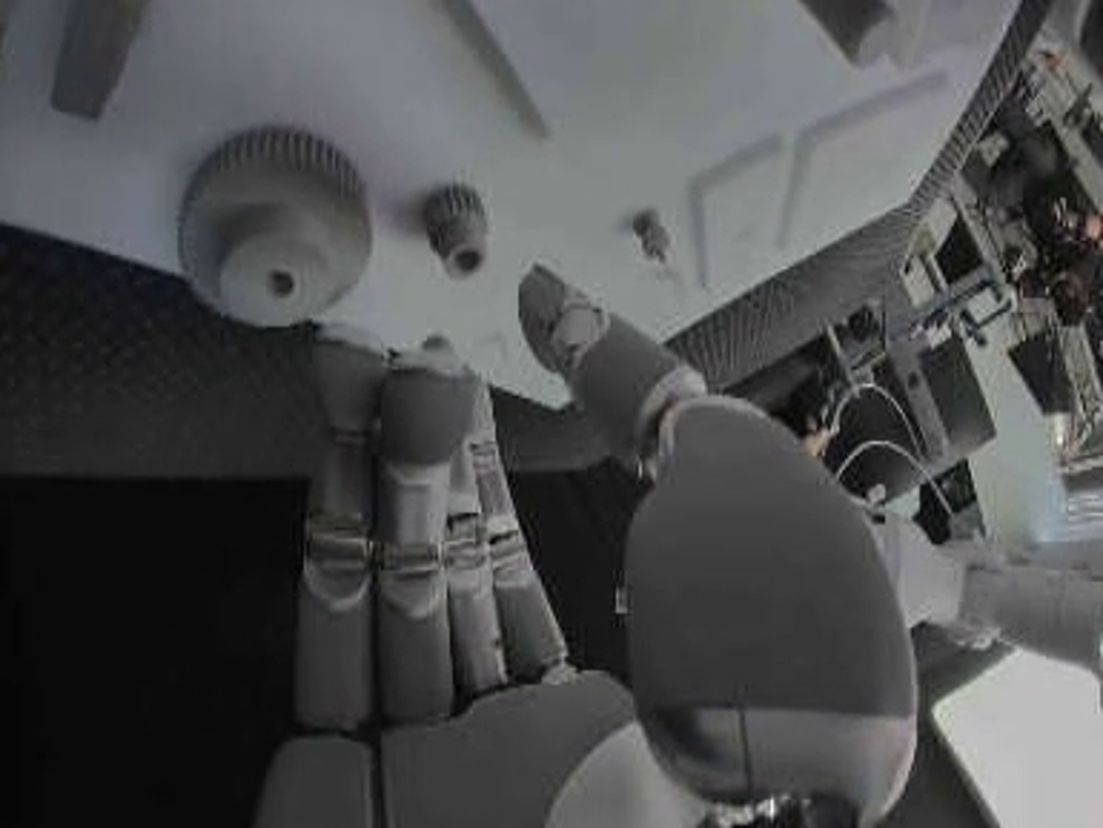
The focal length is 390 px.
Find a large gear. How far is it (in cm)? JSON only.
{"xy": [273, 224], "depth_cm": 7.6}
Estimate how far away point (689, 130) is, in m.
0.130
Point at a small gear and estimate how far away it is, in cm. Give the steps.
Location: (451, 224)
Endpoints: (455, 184), (455, 276)
Apparent size = 276 − 184 = 92 px
Actual size ≈ 2.8 cm
Distance from the camera = focal length × actual size ÷ apparent size = 390 × 2.8 ÷ 92 = 11.9 cm
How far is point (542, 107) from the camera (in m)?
0.099
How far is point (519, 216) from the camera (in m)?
0.144
